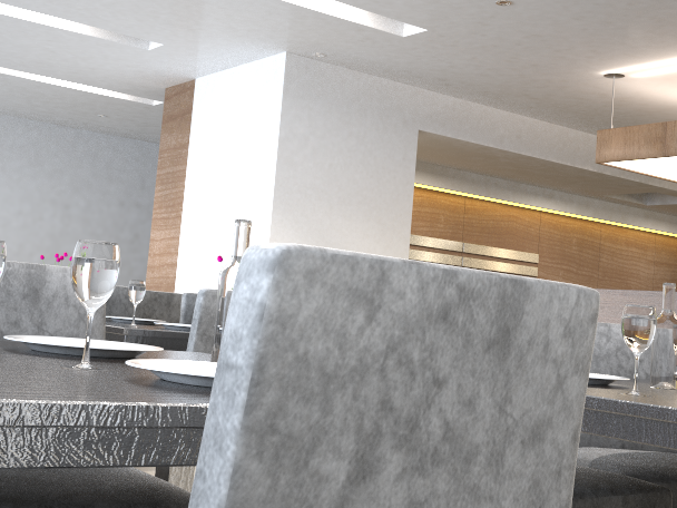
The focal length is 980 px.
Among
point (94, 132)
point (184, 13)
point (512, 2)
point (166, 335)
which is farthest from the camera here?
point (94, 132)

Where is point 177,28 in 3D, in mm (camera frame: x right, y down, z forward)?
(-1054, -1478, 6367)

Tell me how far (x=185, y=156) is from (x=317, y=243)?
1.55m

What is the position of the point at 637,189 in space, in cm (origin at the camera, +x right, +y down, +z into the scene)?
(287, -62, 957)

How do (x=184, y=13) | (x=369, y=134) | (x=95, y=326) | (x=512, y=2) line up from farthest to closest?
1. (x=369, y=134)
2. (x=184, y=13)
3. (x=512, y=2)
4. (x=95, y=326)

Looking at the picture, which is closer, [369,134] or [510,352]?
[510,352]

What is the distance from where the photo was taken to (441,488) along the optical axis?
76 centimetres

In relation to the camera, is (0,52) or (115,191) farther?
(115,191)

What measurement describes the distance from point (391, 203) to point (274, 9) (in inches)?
78.7

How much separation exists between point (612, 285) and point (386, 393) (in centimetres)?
1061

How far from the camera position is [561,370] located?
0.85 m

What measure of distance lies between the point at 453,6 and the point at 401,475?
5056 mm

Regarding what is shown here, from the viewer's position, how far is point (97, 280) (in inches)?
41.3

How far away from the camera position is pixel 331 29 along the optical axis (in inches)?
241

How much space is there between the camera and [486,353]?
2.55 ft

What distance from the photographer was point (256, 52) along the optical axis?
6.83 metres

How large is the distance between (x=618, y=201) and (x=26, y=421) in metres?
10.2

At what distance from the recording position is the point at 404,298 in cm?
71

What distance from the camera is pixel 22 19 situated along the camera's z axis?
6432mm

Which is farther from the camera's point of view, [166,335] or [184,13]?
[184,13]

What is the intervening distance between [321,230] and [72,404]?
6.19 metres

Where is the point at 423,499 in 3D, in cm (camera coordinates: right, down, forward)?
(6, 18, 75)

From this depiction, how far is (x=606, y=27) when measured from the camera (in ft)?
18.7
